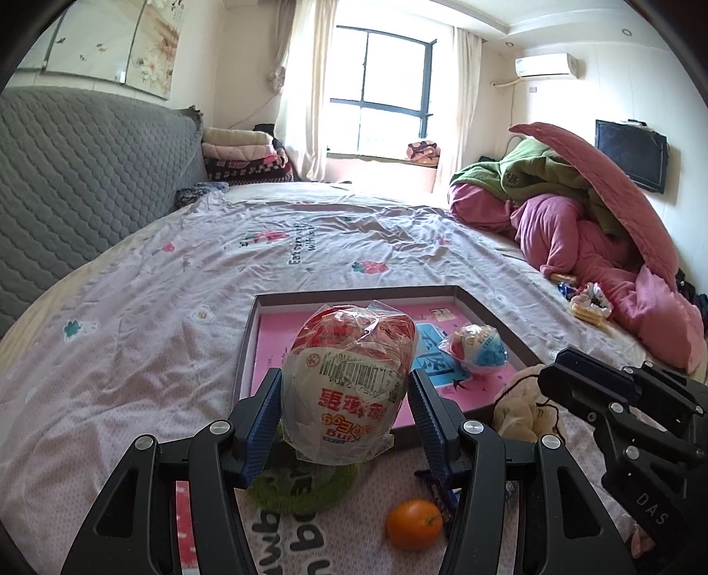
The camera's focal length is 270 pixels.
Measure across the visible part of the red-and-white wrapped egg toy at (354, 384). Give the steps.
Actual span ~ 5.1 cm
Endpoints: (281, 369), (404, 395)
Span in pixels = sqrt((404 - 281)**2 + (395 - 369)**2) = 126 px
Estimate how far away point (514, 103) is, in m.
2.24
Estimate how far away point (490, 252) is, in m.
0.61
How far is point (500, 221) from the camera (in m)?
0.86
